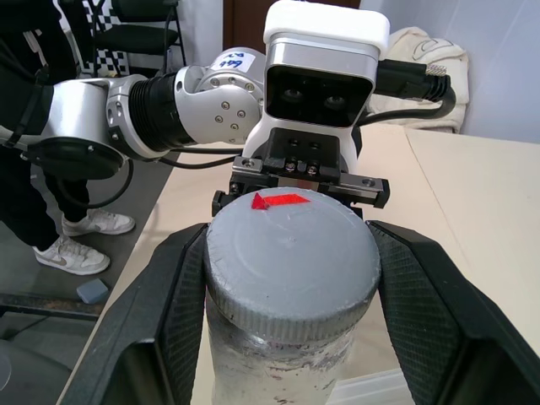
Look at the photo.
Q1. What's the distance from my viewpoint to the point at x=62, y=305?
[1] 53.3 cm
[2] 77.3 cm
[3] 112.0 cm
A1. 3

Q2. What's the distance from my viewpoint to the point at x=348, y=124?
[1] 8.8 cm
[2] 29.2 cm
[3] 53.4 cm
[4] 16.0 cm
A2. 4

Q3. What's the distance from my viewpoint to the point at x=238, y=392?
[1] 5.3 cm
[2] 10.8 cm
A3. 2

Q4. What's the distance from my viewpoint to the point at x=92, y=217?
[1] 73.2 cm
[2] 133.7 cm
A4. 2

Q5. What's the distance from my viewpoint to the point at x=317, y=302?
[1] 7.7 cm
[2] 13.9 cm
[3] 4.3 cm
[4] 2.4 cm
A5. 1

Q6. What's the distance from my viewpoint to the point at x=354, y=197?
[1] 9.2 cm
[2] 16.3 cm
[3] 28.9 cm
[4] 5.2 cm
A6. 2

